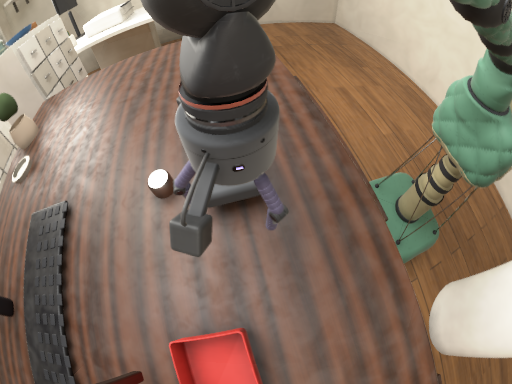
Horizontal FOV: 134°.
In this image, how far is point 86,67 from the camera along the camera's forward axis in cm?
254.2

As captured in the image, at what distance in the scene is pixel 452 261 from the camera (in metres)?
1.032

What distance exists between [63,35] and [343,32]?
390.0 cm

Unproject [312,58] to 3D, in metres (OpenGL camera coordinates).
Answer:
(0.679, 1.604, -2.239)

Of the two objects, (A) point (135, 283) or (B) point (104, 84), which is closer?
(A) point (135, 283)

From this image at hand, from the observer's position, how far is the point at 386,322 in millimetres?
310

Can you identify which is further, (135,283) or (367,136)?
(367,136)

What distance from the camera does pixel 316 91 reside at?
1.873m

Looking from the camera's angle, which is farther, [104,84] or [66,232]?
[104,84]

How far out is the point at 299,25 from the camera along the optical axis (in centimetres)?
293.6

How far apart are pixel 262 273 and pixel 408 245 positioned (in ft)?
3.215

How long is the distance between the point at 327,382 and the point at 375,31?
150.02 inches

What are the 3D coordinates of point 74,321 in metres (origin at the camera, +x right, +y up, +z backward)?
(-0.407, -0.291, -0.310)

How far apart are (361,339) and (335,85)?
2.200m

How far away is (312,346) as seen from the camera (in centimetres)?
30.4

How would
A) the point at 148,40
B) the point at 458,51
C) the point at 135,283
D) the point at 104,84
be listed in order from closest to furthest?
1. the point at 135,283
2. the point at 104,84
3. the point at 458,51
4. the point at 148,40

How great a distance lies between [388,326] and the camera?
0.306 meters

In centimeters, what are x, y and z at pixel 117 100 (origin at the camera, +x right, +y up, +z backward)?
(-53.6, 35.4, -68.0)

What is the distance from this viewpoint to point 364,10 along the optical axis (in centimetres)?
228.5

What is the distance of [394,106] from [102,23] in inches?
123.25

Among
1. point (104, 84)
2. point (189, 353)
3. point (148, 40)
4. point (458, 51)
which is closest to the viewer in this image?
point (189, 353)

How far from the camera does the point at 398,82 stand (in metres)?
2.047

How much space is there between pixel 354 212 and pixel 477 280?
29.8 centimetres
